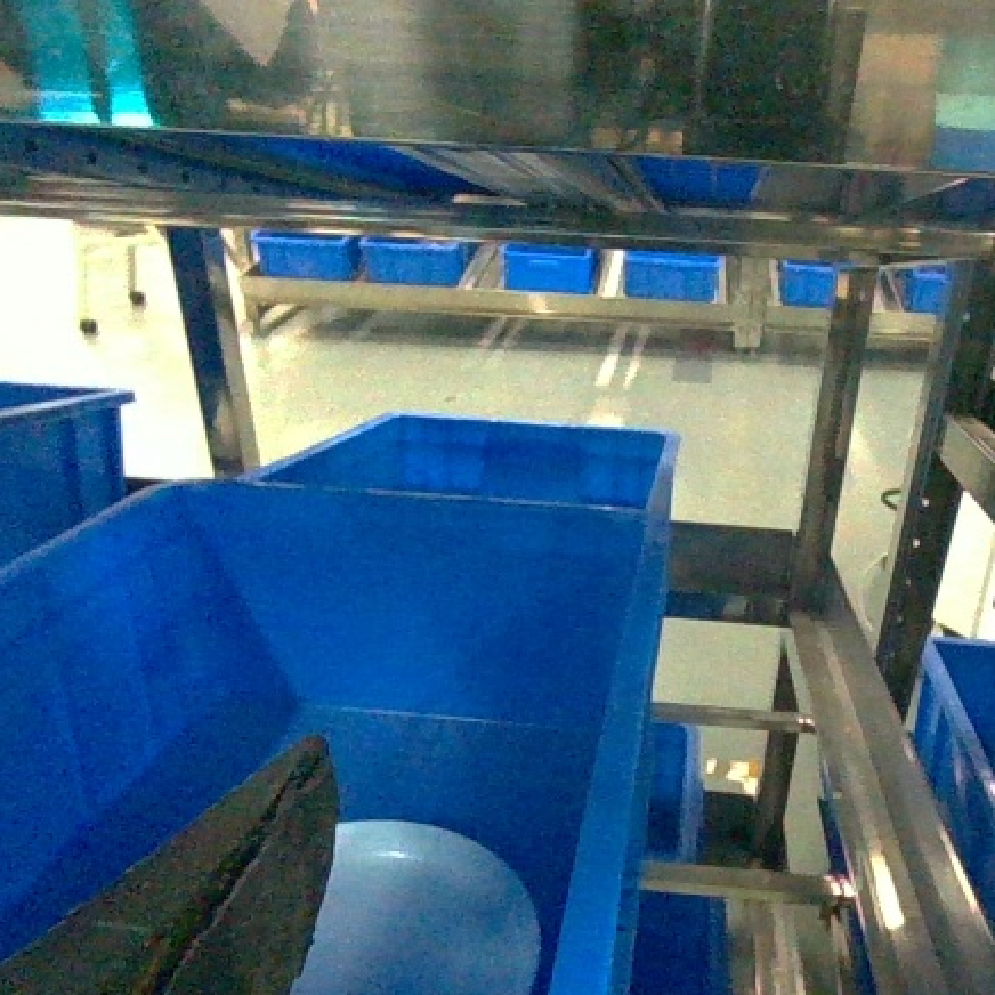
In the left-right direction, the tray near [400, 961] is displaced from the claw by 5 in to the left.
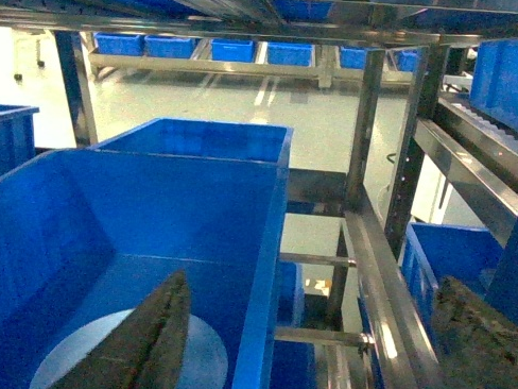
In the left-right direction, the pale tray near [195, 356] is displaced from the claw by 4 in to the left.
